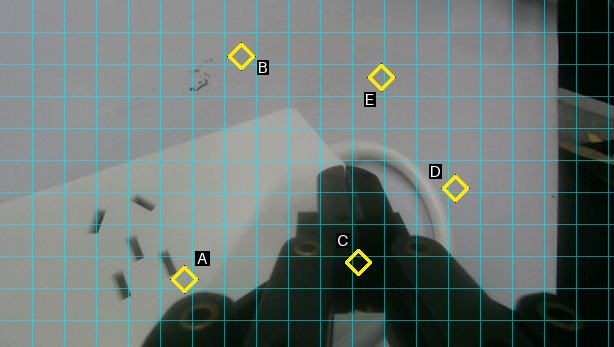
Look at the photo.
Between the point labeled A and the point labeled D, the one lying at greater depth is the point labeled D.
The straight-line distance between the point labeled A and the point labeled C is 5 cm.
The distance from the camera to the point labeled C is 8 cm.
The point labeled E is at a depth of 21 cm.
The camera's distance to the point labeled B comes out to 20 cm.
